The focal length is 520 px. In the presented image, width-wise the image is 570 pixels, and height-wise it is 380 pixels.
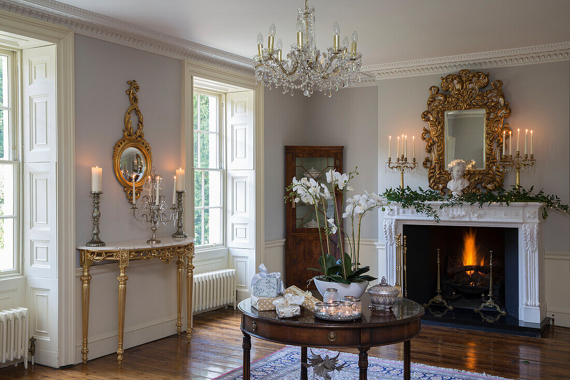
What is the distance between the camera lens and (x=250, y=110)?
261 inches

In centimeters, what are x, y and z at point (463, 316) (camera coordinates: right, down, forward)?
(203, 144, 594)

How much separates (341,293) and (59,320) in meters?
2.51

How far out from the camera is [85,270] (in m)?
4.48

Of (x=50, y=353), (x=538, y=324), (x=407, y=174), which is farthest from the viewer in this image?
(x=407, y=174)

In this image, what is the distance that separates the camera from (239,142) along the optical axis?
6.74 meters

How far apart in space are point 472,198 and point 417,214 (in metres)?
0.68

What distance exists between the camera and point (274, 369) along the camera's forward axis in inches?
172

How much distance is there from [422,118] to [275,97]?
75.8 inches

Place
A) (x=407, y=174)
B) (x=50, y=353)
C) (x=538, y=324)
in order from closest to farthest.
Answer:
(x=50, y=353) → (x=538, y=324) → (x=407, y=174)

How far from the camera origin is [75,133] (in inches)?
177

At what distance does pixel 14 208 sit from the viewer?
4523 millimetres

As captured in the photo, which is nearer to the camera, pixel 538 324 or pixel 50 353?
pixel 50 353

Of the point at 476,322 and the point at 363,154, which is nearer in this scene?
the point at 476,322

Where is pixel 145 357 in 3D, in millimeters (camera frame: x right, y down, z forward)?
(-1253, 1501, 4691)

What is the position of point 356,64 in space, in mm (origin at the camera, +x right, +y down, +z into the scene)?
(483, -848, 3523)

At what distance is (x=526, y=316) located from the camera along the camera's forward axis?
221 inches

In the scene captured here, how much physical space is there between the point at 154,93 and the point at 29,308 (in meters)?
2.31

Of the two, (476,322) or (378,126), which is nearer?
(476,322)

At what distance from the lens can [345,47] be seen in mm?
3475

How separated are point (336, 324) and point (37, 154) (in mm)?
3071

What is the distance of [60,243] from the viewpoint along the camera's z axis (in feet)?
14.3

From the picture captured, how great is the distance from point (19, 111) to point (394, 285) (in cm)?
442
